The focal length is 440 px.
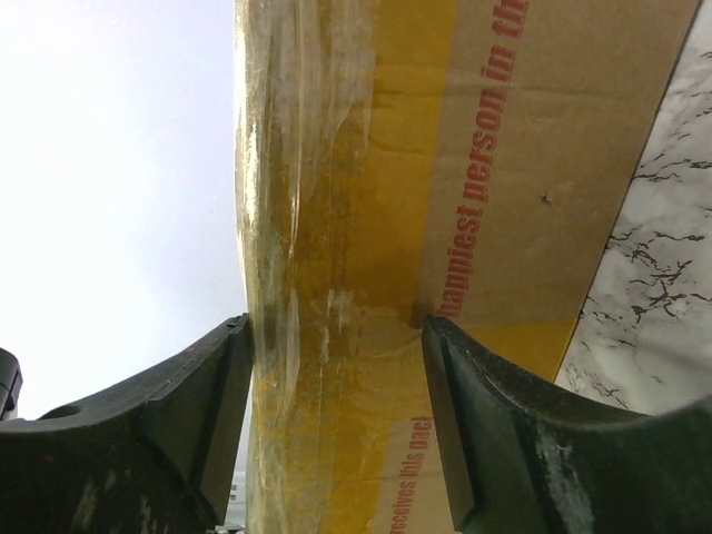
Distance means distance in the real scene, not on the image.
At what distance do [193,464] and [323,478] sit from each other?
87mm

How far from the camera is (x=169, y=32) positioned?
717mm

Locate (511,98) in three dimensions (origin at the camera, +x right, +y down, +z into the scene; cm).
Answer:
(4.3, -4.8, 12.1)

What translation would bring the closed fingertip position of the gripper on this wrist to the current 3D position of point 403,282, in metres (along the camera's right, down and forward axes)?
(0.020, -0.016, -0.010)

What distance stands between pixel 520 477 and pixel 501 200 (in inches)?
3.44

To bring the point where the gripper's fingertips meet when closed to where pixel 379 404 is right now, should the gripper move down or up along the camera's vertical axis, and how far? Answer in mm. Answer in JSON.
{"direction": "down", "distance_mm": 29}

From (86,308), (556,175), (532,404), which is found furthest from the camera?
(86,308)

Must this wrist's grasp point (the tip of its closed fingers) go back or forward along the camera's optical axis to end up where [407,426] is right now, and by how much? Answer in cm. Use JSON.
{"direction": "forward", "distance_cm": 1.9}

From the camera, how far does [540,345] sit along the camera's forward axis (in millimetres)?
168

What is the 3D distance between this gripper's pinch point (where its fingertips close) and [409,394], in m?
0.038

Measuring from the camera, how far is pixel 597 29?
0.391ft

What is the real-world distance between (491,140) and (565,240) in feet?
0.158

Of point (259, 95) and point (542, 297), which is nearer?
point (259, 95)

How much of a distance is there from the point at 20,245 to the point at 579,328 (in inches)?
35.19

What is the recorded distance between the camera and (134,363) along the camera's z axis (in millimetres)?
821

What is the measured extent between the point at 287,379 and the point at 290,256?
0.143 ft

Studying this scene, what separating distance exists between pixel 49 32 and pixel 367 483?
0.862 metres

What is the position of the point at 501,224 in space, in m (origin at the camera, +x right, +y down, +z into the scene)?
(0.045, -0.015, 0.139)

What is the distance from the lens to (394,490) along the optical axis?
7.06 inches

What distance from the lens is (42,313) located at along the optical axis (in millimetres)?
779

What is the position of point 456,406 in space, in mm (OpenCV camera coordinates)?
(25, 36, 114)

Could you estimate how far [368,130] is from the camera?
117 millimetres

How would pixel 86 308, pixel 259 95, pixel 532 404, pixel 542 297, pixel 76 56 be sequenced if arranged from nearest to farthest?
pixel 532 404, pixel 259 95, pixel 542 297, pixel 76 56, pixel 86 308

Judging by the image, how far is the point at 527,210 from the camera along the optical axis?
5.46 inches

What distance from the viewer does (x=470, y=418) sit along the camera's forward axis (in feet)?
0.331

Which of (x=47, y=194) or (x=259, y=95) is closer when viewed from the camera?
(x=259, y=95)

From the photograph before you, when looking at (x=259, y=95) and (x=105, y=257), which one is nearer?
(x=259, y=95)
